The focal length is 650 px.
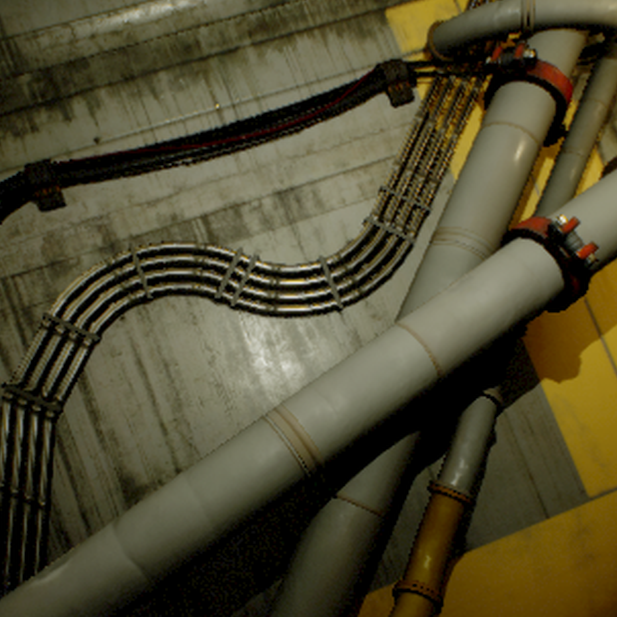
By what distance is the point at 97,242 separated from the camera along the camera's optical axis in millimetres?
5244

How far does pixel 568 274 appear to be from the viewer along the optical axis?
4.23 meters

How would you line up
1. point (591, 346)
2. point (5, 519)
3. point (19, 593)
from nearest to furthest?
point (19, 593) → point (5, 519) → point (591, 346)

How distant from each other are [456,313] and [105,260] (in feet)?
8.91

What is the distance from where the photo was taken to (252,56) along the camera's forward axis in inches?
232

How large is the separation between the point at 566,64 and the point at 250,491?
160 inches

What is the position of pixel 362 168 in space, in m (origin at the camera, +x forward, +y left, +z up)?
(5.70, -0.44, 1.11)

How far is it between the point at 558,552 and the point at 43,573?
12.4 feet

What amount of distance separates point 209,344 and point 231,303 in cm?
36

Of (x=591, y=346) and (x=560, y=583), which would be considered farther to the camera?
(x=591, y=346)

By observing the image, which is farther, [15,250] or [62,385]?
[15,250]

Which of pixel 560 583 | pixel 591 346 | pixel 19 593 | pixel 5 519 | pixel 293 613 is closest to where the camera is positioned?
pixel 19 593

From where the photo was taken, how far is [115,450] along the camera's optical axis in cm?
477

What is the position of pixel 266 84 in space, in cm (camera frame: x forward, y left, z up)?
(583, 36, 181)

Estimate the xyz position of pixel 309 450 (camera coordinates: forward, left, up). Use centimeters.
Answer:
(375, 0, -84)

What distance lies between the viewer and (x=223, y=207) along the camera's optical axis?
546cm

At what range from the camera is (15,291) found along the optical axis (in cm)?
505

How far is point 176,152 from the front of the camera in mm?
5465

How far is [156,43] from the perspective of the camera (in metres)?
5.81

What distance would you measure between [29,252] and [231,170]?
1721mm

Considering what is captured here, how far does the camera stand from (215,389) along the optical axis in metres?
5.00

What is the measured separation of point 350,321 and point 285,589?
2.17m

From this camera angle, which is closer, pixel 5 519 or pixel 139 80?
pixel 5 519
